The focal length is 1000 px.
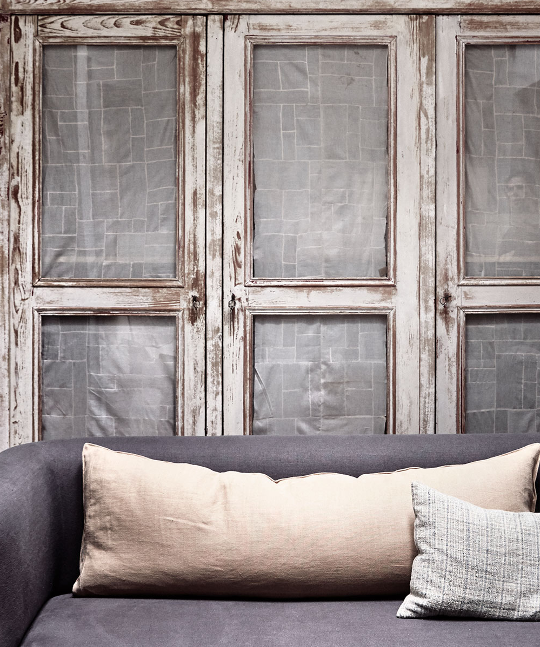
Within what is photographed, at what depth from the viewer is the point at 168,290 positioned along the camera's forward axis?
10.7 feet

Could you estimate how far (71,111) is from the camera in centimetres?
327

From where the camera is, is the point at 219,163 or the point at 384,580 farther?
the point at 219,163

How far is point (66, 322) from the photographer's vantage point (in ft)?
10.7

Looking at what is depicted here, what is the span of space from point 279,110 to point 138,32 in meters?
0.51

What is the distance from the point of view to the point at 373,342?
10.6ft

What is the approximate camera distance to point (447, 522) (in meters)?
2.18

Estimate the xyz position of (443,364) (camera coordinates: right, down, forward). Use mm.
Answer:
(561, 132, 3222)

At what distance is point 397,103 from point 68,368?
1.36 metres

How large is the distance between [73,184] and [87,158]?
10cm

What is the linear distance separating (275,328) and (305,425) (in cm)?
33

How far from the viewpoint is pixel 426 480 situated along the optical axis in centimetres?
234

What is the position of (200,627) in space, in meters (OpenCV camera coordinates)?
(-0.14, 0.63, 2.08)

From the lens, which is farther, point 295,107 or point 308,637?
point 295,107

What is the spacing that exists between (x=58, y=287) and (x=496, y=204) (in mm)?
1434

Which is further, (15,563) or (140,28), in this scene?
(140,28)

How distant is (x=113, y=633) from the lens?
2.05 m

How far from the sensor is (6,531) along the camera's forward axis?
2.02 meters

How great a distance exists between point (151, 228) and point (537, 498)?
1528 millimetres

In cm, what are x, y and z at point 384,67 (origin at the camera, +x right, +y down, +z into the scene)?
(37, -82, 323)

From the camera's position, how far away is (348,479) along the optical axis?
7.73 feet
